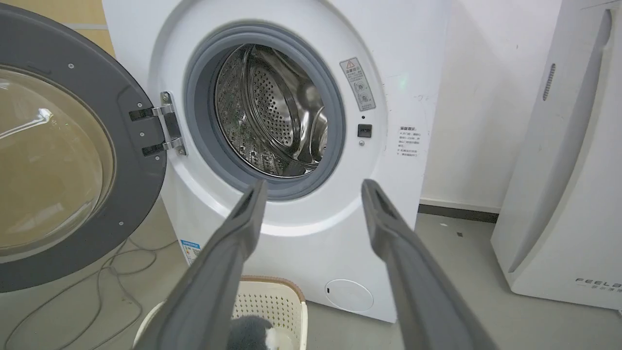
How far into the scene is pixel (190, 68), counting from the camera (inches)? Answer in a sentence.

Pixel (190, 68) sits 17.6 inches from the camera.

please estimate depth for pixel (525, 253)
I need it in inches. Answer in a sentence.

The depth at pixel (525, 253) is 23.1 inches.

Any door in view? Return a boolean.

True

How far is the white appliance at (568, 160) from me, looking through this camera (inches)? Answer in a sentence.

As far as I can tell, the white appliance at (568, 160) is 18.1 inches from the camera.

